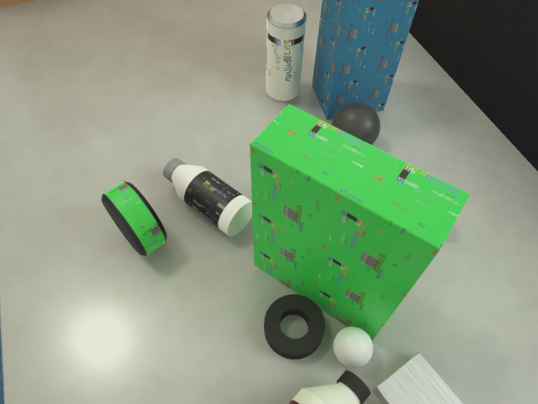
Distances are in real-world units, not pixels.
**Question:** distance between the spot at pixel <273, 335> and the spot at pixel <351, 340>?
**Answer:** 0.08 metres

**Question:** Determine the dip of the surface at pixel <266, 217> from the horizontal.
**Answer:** 90 degrees

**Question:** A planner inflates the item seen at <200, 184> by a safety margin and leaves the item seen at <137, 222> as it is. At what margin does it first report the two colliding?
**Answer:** 0.04 metres

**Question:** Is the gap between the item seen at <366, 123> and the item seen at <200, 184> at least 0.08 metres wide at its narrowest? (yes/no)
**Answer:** yes

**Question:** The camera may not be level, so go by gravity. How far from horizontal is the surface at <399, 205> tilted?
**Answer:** 0 degrees

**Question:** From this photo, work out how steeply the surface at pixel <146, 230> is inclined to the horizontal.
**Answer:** 59 degrees

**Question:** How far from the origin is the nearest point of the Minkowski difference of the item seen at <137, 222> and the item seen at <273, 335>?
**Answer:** 0.14 metres

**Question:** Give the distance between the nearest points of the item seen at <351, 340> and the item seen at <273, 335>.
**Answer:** 0.01 metres

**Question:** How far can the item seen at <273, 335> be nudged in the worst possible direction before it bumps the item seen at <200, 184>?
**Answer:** 0.10 metres

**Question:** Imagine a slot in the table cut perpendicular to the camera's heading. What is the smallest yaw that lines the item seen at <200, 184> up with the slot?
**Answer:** 40 degrees

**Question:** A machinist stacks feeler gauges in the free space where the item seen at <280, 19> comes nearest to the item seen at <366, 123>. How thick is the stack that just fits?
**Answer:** 0.08 metres

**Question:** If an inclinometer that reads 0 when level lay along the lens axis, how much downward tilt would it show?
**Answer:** 56 degrees

